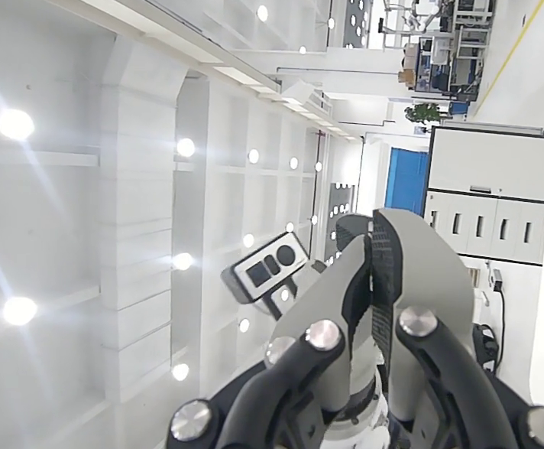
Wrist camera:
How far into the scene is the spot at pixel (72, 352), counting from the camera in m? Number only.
3.45
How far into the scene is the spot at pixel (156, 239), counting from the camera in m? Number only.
4.00
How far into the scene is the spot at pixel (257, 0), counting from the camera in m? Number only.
4.77
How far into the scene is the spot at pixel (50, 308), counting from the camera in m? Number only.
3.28
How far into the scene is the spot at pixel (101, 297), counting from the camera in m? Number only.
3.70
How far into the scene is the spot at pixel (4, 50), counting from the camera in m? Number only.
2.87
